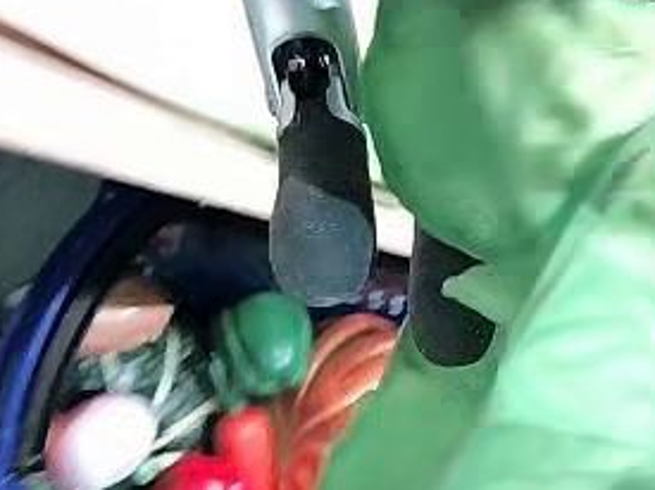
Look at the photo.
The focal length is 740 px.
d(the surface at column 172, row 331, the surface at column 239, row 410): 0.076m
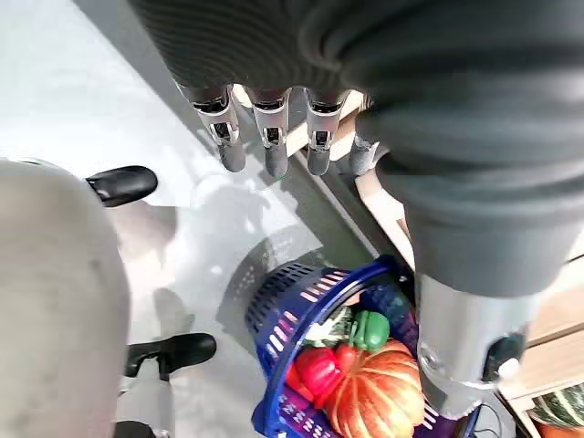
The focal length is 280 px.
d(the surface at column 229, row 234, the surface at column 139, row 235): 0.181m
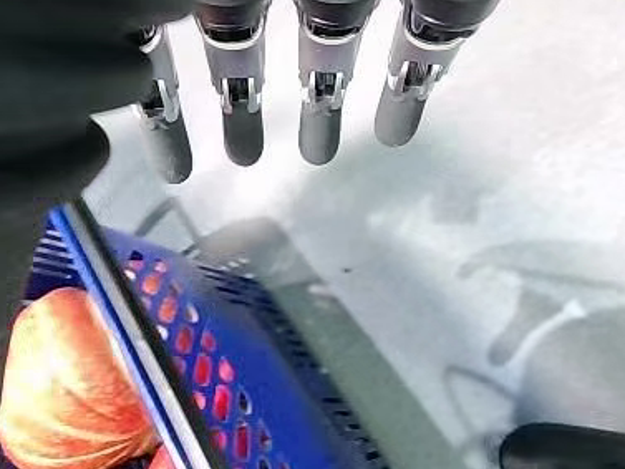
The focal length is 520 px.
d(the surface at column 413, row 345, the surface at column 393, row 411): 0.077m
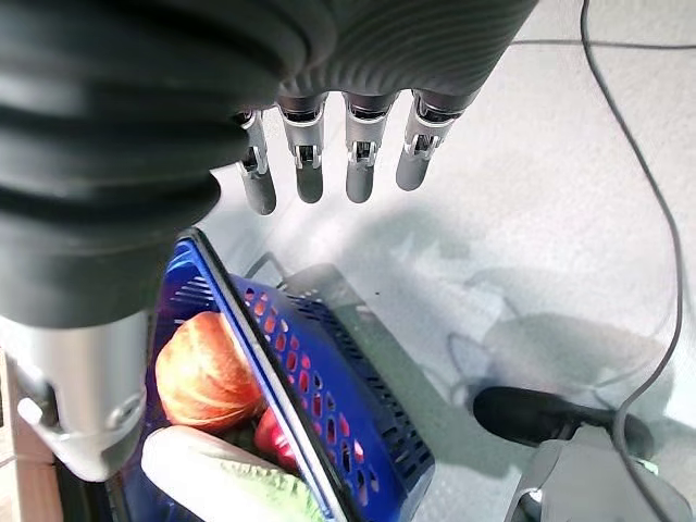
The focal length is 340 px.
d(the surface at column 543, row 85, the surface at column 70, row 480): 0.867m
